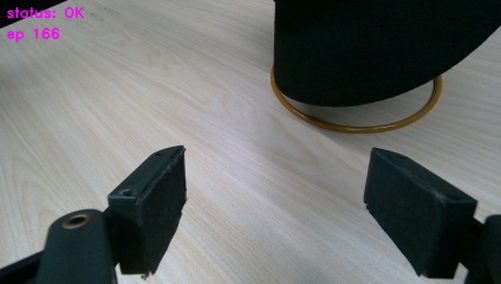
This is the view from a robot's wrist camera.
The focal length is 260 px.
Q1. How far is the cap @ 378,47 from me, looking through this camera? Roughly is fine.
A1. 129 mm

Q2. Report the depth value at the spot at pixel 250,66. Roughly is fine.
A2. 287 mm

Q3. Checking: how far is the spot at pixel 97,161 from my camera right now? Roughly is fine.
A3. 228 mm

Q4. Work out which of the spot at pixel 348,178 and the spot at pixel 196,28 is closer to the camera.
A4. The spot at pixel 348,178

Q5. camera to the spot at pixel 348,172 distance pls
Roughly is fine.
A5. 190 mm

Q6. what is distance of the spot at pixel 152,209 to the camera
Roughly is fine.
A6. 70 mm

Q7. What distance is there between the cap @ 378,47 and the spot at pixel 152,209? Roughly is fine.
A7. 128 mm

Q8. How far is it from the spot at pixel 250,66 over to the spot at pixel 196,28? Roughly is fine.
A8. 129 mm

